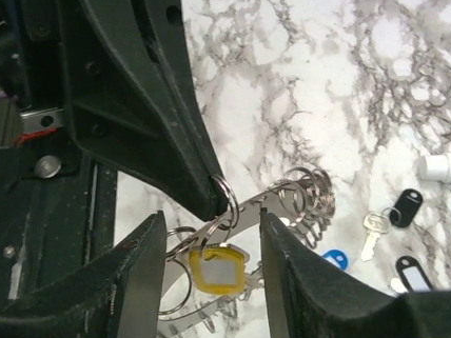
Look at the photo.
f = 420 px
Quick one: the yellow-tagged key relative to the gripper fingertips, in cm, axes x right, y down, z forward?
=> (0.2, 2.2, 1.6)
where's the black tag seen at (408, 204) relative to the fingertips? xyz in cm, axes x right, y down, z forward
=> (18.4, 1.7, 26.0)
